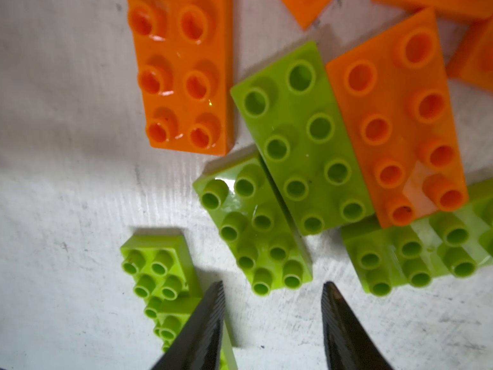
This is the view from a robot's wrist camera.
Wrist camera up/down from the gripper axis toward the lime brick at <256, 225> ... Up.
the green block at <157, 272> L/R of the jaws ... Left.
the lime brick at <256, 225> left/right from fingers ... 0.6 cm left.
